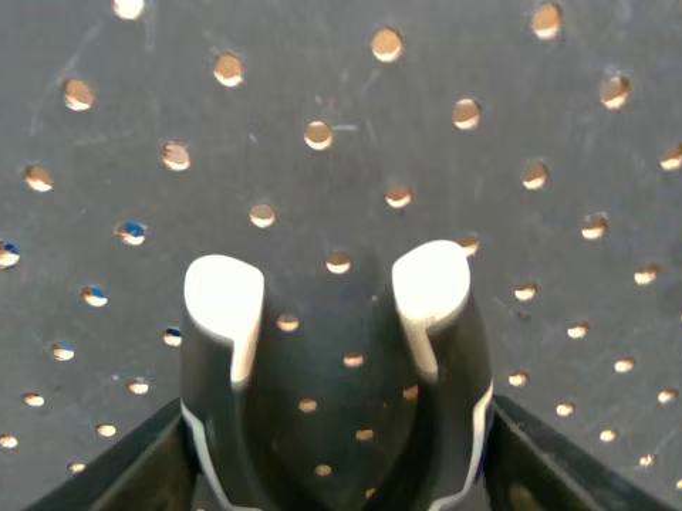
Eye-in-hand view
- What translation, sideways and vertical only, points the jaws at the dark perforated pegboard at (566, 142)?
- Right by 43 mm and up by 56 mm.
